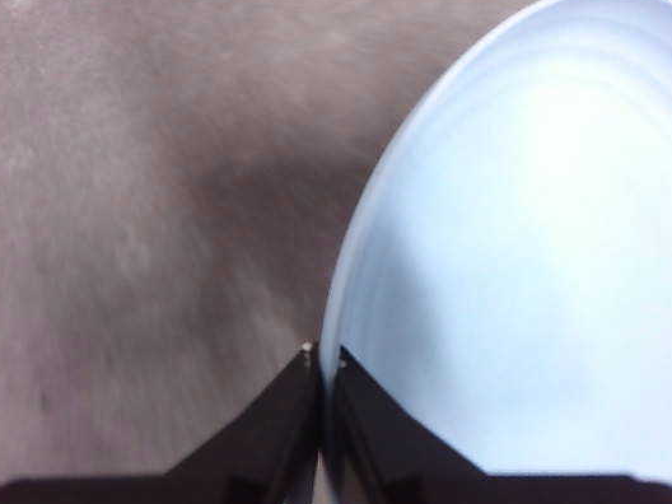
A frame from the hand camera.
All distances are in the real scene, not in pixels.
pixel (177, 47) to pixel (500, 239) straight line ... 20.6cm
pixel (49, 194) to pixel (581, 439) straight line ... 23.9cm
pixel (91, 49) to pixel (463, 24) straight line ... 18.9cm
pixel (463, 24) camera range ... 29.8cm
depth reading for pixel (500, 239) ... 16.1cm
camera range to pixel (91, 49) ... 28.9cm
